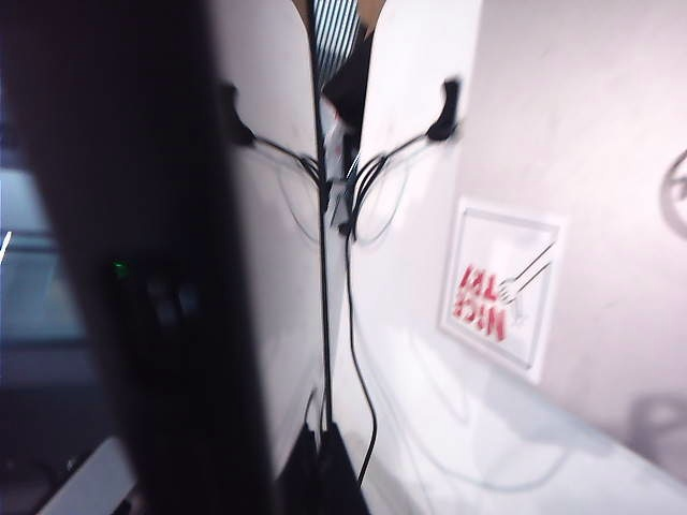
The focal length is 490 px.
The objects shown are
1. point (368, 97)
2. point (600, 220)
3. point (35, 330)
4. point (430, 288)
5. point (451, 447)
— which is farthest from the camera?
point (35, 330)

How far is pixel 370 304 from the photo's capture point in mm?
467

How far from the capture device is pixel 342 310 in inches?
20.70

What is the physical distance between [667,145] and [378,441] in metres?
0.342

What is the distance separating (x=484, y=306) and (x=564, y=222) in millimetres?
75

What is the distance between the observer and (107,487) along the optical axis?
176 millimetres

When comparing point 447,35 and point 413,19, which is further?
point 413,19

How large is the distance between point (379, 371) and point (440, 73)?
0.259m

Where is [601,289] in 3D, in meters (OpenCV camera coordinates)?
(0.114, 0.015, 0.221)

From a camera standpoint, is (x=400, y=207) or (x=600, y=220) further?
(x=400, y=207)

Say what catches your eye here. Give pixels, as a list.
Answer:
- phone [150,267]

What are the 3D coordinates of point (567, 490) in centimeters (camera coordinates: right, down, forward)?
(11.2, 12.1, 25.2)

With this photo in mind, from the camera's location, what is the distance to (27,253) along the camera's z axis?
321.2 centimetres

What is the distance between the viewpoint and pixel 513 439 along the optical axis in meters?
0.285

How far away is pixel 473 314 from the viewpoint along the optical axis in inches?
11.98

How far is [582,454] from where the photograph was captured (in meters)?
0.245

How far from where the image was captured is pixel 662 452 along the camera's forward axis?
0.193 metres

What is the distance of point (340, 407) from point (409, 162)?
27.4 cm
